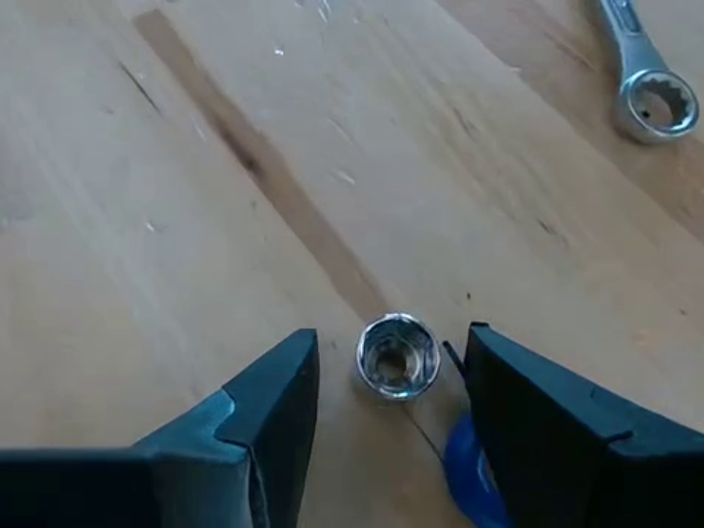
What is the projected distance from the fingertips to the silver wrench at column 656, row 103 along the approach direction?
About 5.4 cm
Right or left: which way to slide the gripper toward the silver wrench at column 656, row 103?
Right
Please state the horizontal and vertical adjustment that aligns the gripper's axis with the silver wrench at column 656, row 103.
8.1 cm right, 5.2 cm up
